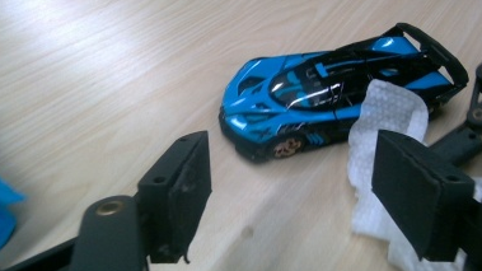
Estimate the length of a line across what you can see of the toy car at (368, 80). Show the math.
True size: about 15.2 cm
Edge pixels: (221, 122), (453, 56)
Apparent size = sqrt((453 - 221)^2 + (122 - 56)^2) = 241 px
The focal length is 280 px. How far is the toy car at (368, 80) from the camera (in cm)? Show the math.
Depth = focal length * true size / apparent size = 280 * 15.2 / 241 = 17.7 cm
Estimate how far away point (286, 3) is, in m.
0.276
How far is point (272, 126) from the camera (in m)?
0.152
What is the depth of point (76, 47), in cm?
22.8
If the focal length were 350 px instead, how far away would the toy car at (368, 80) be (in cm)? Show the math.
Depth = focal length * true size / apparent size = 350 * 15.2 / 241 = 22.1 cm
